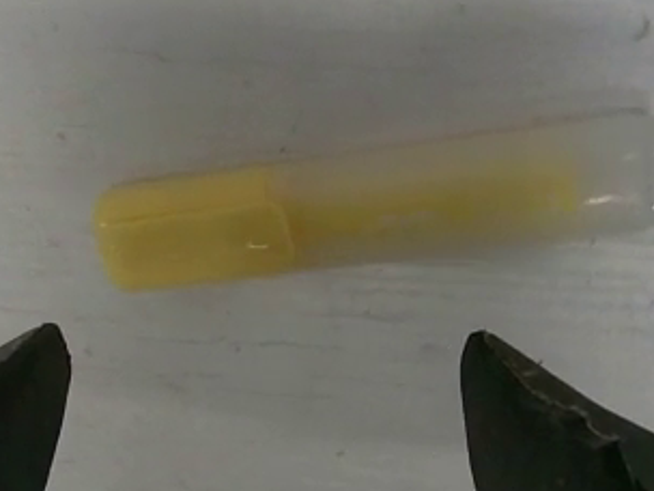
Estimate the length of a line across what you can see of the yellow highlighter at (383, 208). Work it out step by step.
True size: about 2.3 cm
Edges: (375, 151), (391, 260)
Size in pixels = sqrt((391 - 375)^2 + (260 - 151)^2) = 110 px
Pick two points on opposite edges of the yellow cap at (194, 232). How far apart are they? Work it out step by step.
True size: about 2.2 cm
Edges: (188, 177), (200, 280)
Size in pixels = sqrt((200 - 188)^2 + (280 - 177)^2) = 104 px
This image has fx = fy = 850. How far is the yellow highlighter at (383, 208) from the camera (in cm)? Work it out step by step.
Depth = focal length * true size / size in pixels = 850 * 2.3 / 110 = 17.8 cm
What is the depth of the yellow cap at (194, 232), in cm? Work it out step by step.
Depth = focal length * true size / size in pixels = 850 * 2.2 / 104 = 18.0 cm
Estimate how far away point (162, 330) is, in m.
0.20
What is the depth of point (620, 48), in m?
0.16
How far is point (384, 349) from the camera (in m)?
0.20
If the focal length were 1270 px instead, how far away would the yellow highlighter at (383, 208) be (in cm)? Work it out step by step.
Depth = focal length * true size / size in pixels = 1270 * 2.3 / 110 = 26.6 cm
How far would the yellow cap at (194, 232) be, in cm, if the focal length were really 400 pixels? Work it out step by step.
Depth = focal length * true size / size in pixels = 400 * 2.2 / 104 = 8.5 cm
